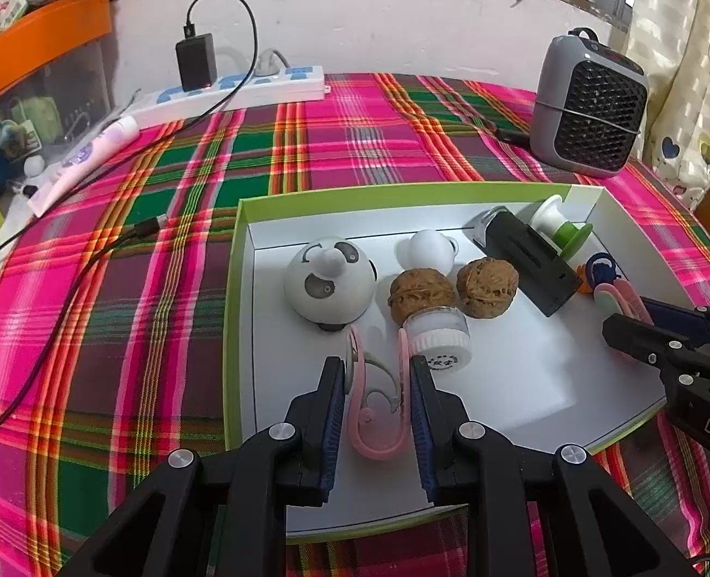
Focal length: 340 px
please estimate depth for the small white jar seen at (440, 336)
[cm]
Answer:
12.0 centimeters
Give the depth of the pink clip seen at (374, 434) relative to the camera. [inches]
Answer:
4.3 inches
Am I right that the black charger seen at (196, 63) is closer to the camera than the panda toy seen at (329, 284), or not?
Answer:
No
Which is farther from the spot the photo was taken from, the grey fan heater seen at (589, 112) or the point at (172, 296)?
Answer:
The grey fan heater seen at (589, 112)
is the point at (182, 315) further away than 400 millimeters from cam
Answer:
No
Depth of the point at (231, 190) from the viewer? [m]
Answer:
0.219 meters
